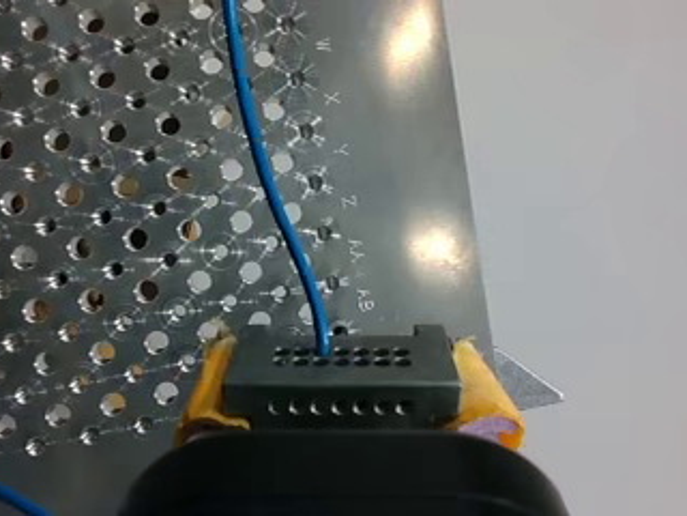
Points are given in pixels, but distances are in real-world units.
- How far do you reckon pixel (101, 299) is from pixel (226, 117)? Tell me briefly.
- Close to 3.3 inches.
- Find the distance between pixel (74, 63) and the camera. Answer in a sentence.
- I'd estimate 9.3 inches.
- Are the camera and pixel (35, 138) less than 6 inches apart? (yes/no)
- No
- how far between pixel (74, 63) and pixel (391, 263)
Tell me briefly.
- Around 5.5 inches, point to point.
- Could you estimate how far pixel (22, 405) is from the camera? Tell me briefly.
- Close to 9.3 inches.
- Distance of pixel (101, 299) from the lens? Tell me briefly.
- Around 9.5 inches.
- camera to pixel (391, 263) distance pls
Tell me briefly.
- Somewhere near 10.1 inches.
